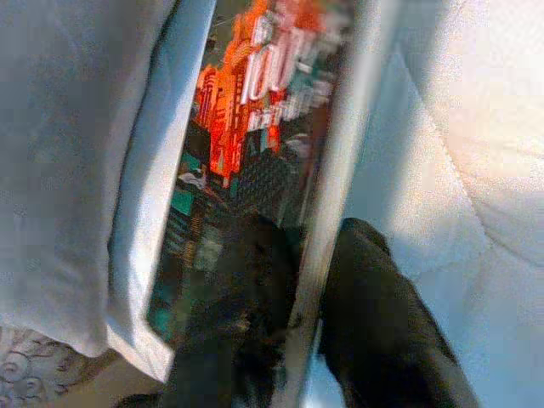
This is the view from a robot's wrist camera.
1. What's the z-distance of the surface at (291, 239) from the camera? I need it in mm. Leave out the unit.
83
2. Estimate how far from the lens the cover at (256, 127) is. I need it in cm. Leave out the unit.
12.5
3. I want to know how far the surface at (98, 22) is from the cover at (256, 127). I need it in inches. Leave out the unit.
4.7
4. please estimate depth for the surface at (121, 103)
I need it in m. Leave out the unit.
0.211
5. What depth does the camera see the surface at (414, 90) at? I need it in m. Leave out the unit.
0.129
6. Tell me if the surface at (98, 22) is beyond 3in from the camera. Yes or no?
Yes.
